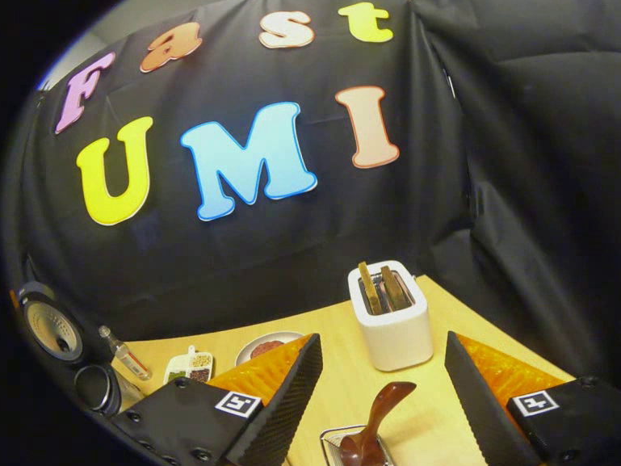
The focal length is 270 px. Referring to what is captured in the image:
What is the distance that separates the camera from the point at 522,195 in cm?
56.6

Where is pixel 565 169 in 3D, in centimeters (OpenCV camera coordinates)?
(63.4, -19.5, 39.8)

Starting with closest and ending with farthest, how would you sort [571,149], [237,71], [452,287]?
[571,149] < [237,71] < [452,287]

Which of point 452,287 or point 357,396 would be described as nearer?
point 357,396

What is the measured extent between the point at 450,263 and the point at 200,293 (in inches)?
32.52

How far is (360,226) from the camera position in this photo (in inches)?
30.72

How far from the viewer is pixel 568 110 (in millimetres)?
324

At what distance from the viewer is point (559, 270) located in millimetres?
476

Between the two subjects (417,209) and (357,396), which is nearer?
(357,396)

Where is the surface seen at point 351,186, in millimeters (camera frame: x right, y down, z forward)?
(120, -156, 757)

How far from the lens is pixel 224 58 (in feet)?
1.986

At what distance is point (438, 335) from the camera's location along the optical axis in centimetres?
45.9

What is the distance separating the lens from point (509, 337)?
0.361 metres

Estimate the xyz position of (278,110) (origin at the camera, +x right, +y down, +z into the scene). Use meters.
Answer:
(-0.118, -0.399, 0.679)

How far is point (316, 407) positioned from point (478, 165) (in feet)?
2.978

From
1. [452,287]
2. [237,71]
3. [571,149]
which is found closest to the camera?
[571,149]

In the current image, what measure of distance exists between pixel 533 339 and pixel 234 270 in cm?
97.2

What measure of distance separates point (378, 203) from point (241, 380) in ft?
2.459

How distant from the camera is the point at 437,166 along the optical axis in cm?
75.4

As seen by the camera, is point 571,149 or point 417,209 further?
point 417,209

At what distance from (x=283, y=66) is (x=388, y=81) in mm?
365

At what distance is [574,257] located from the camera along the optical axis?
0.421 metres

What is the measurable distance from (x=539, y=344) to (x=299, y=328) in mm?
751
